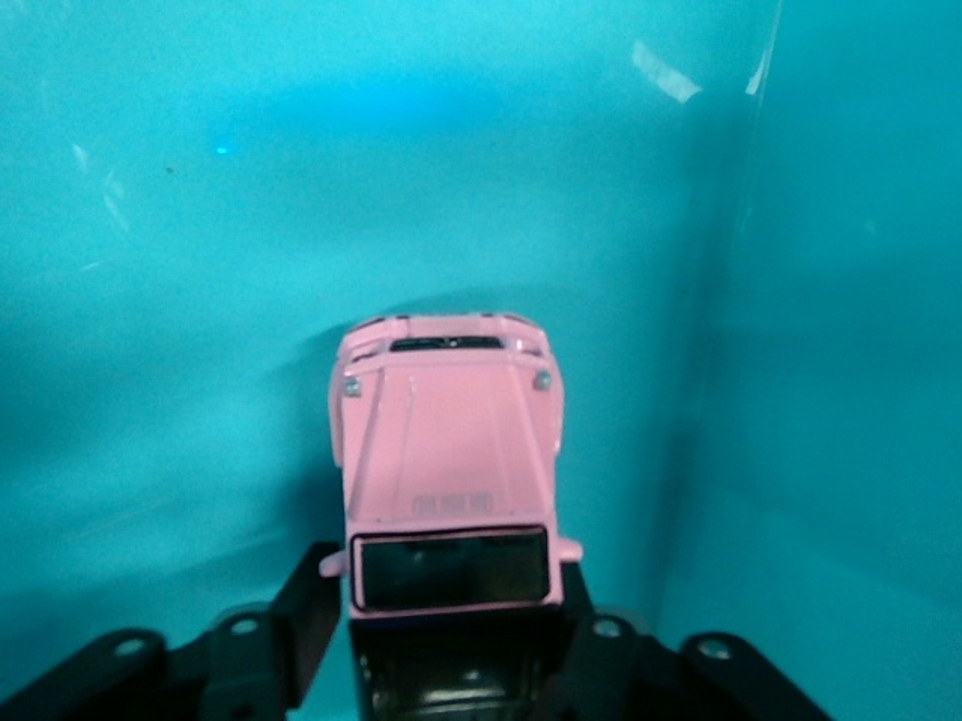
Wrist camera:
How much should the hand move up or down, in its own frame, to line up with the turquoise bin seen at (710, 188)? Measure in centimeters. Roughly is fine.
up: 11

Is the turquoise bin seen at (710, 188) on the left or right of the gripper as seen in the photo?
right

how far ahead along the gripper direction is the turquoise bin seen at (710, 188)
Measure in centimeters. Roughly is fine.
1

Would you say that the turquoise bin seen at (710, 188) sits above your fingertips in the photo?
yep

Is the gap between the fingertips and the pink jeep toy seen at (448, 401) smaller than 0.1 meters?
yep

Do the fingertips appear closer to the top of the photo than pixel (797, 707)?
yep

